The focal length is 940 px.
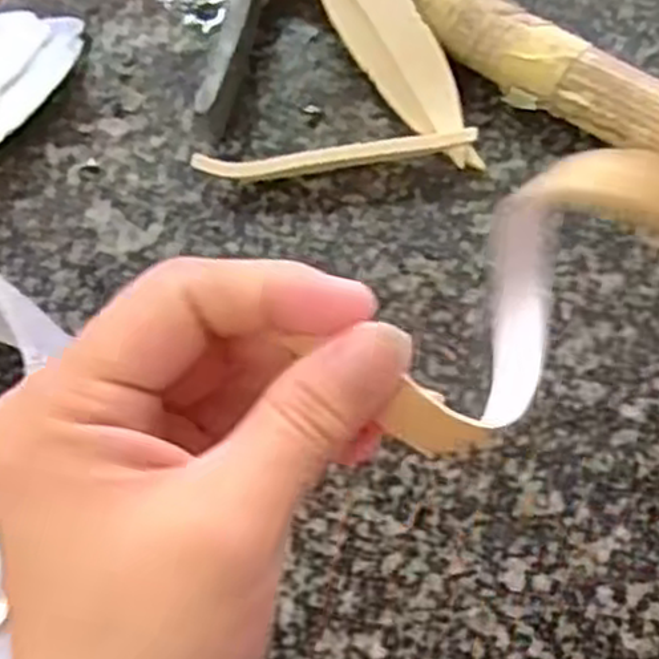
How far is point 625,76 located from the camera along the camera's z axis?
29.2cm

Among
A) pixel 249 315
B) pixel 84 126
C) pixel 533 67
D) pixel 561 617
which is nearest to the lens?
pixel 249 315

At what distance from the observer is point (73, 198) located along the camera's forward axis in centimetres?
32.2

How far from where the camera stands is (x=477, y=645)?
265 mm

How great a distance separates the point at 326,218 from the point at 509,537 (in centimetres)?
11.8

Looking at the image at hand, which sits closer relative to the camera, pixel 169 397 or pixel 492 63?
pixel 169 397

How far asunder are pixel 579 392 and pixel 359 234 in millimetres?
88

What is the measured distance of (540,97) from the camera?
11.74 inches

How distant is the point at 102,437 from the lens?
17.4 centimetres

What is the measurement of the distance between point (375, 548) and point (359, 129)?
0.456 feet

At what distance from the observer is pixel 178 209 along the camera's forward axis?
12.49 inches

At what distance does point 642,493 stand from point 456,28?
15.9 cm

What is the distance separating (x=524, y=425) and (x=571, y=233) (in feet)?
0.22

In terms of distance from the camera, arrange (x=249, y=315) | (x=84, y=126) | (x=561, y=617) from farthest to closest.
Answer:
(x=84, y=126) > (x=561, y=617) > (x=249, y=315)

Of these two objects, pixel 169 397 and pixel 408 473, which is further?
pixel 408 473

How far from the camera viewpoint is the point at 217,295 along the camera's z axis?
7.21 inches

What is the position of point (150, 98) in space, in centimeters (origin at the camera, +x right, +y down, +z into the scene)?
(-6.0, -7.8, 33.0)

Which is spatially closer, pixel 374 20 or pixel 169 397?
pixel 169 397

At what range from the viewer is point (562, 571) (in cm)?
26.9

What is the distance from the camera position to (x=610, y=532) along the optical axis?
270 mm

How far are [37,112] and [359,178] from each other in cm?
10.9

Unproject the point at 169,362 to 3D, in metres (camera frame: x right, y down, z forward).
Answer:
(-0.030, 0.006, 0.184)

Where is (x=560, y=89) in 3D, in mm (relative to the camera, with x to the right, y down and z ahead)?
(74, -76, 295)
